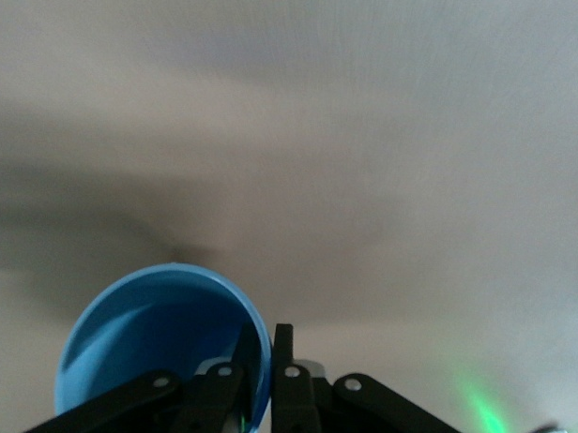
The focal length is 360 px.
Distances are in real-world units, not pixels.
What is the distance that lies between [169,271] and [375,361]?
236 millimetres

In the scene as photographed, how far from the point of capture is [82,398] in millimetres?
136

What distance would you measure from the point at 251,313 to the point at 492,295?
9.51 inches

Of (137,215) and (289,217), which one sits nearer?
(137,215)

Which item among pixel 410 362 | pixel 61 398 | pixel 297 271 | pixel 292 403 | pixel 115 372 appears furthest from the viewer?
pixel 410 362

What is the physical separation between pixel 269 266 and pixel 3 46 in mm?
147

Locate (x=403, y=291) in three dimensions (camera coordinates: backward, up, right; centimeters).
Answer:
(-25.6, -5.3, 8.2)

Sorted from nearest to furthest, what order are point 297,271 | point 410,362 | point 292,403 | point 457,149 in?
1. point 292,403
2. point 457,149
3. point 297,271
4. point 410,362

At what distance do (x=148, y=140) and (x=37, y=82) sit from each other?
0.040 m

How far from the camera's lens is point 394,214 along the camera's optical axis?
0.207 meters

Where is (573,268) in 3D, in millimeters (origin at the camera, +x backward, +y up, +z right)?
(-298, -43, 237)

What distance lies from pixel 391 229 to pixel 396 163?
4.6 centimetres

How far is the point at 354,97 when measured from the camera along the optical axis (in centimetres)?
15.6

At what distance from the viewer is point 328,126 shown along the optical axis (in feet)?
0.532

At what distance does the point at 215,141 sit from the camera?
6.03 inches

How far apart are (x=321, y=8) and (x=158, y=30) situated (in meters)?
0.058

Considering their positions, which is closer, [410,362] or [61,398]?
[61,398]

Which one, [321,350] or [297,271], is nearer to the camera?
[297,271]

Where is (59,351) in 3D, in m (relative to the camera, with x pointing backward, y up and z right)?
(-0.210, -0.079, -0.134)

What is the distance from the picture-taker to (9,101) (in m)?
0.126

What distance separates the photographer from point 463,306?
0.957 feet

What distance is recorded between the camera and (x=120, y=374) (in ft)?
0.501

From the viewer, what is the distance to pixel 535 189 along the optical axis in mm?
223
